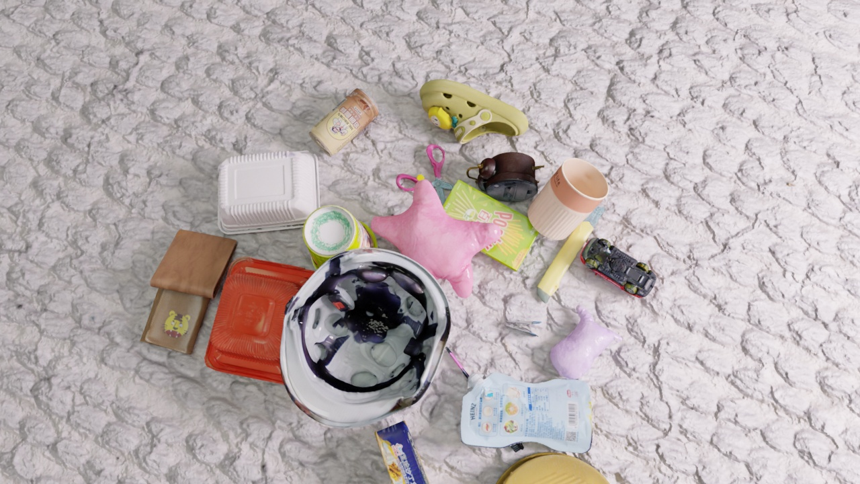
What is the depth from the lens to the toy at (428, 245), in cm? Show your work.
Edge pixels: (373, 217), (472, 290)
True size across the line of sight ≈ 19.2 cm
Apparent size = √((472 − 373)² + (290 − 217)²) = 123 px
Focal length ≈ 620 px
Depth = focal length × true size ÷ apparent size = 620 × 19.2 ÷ 123 = 96.8 cm
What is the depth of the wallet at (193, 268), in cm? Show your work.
Edge pixels: (150, 284), (236, 240)
True size across the line of sight ≈ 15.4 cm
Apparent size = √((236 − 150)² + (284 − 240)²) = 97 px
Depth = focal length × true size ÷ apparent size = 620 × 15.4 ÷ 97 = 98.4 cm
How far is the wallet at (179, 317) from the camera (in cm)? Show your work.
Edge pixels: (185, 293), (166, 348)
True size across the line of sight ≈ 9.3 cm
Apparent size = √((185 − 166)² + (348 − 293)²) = 58 px
Depth = focal length × true size ÷ apparent size = 620 × 9.3 ÷ 58 = 99.4 cm
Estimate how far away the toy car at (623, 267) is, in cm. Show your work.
Edge pixels: (584, 246), (652, 288)
True size across the line of sight ≈ 12.6 cm
Apparent size = √((652 − 584)² + (288 − 246)²) = 80 px
Depth = focal length × true size ÷ apparent size = 620 × 12.6 ÷ 80 = 97.7 cm
